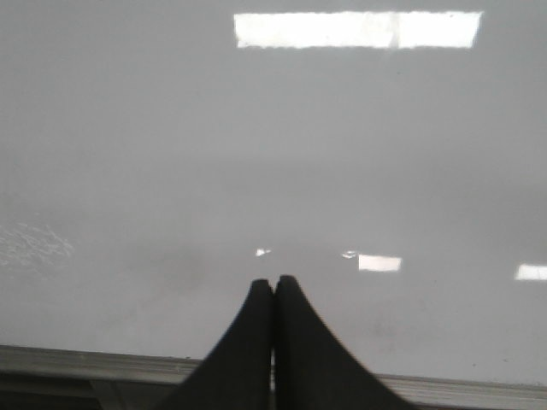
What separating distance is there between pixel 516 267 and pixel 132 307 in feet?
0.935

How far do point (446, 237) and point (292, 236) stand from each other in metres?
0.111

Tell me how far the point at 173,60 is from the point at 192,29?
0.089 feet

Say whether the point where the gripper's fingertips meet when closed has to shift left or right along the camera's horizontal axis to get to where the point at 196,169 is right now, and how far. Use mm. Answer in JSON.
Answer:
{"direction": "left", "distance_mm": 62}

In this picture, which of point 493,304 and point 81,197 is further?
point 81,197

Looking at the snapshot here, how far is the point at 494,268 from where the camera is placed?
302 mm

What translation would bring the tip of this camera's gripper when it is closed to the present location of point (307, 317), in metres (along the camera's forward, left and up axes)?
(-0.026, -0.006, 0.006)

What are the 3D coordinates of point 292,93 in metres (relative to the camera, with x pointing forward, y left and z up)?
(0.311, -0.012, 0.076)

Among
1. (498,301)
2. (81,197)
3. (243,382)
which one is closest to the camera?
(243,382)

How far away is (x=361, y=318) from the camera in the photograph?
0.310 metres

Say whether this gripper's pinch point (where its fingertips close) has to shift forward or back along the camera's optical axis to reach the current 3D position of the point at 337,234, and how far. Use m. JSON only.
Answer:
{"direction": "forward", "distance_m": 0.194}

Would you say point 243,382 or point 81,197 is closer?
point 243,382

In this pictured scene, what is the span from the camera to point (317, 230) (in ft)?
1.024

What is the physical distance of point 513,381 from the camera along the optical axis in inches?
11.88

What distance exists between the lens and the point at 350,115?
0.308 metres

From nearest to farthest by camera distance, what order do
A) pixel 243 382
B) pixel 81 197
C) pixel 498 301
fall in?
pixel 243 382, pixel 498 301, pixel 81 197

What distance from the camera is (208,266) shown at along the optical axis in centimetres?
31.8

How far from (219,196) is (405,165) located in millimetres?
140

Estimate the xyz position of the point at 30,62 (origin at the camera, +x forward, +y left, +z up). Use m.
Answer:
(0.326, 0.190, 0.103)

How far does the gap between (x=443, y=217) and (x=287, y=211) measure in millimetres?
113

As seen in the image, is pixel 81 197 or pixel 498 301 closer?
pixel 498 301

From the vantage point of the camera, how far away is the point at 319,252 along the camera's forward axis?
0.312m

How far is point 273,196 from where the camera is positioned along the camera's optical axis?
31.4 centimetres

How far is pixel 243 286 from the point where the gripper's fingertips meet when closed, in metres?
0.204

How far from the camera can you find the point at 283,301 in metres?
0.098

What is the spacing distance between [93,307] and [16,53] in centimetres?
20.6

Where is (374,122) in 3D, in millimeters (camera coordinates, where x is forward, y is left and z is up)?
(307, -72, 54)
